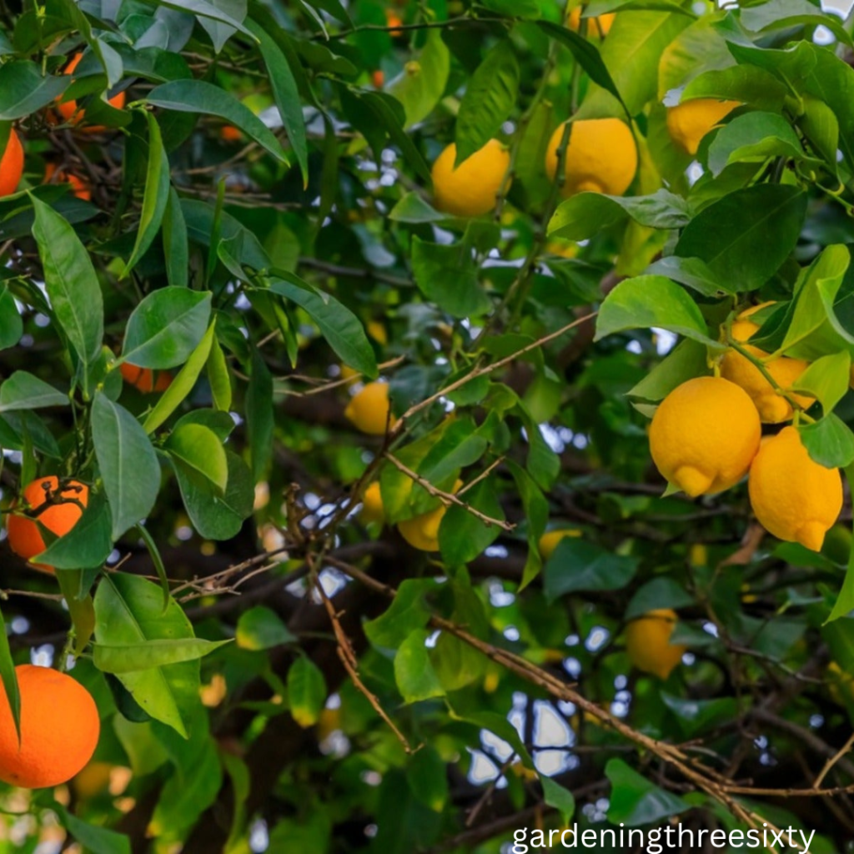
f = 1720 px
how far is the green leaf located at column 70, row 282 from the ripe lemon located at column 793, row 491 in real life
(a) 1015 mm (b) 478 mm
(b) 478 mm
Tell me how wide the ripe lemon located at column 793, row 491 is.
(a) 61 mm (b) 123 mm
(a) 61 mm
How long is the orange fruit located at column 47, row 518, as best you can tell?
(a) 131 mm (b) 18 mm (c) 67 mm (d) 34 mm
(c) 67 mm
Estimate the actual length of the green leaf located at column 70, row 282.
(a) 152 mm (b) 304 mm (c) 215 mm (d) 107 mm
(d) 107 mm
